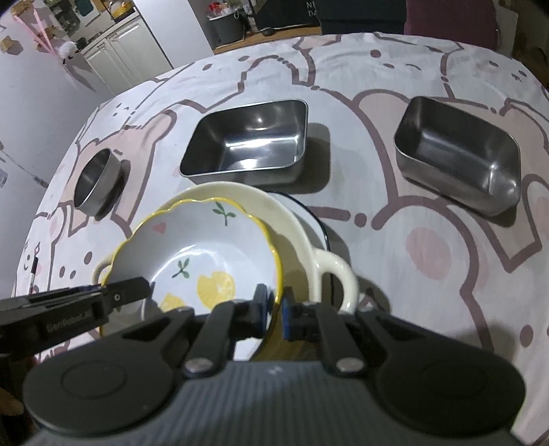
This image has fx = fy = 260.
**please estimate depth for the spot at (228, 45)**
The depth is 1683 millimeters.

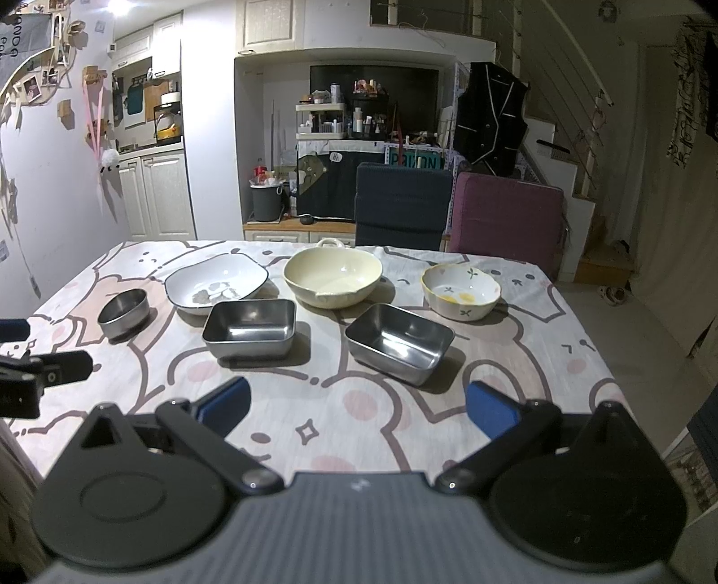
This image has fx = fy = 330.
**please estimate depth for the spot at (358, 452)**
The depth is 343 millimeters.

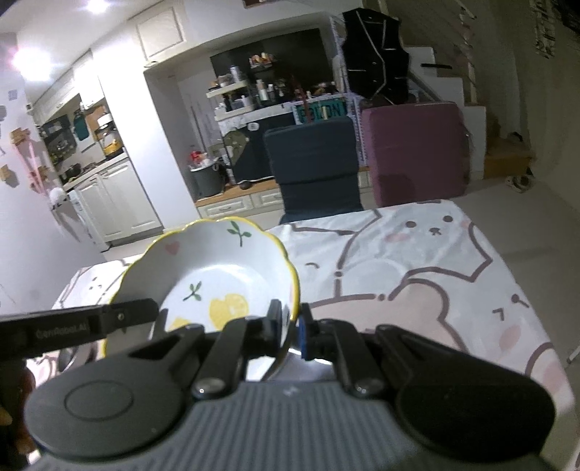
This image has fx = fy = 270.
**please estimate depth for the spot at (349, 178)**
The depth is 1177 millimeters.

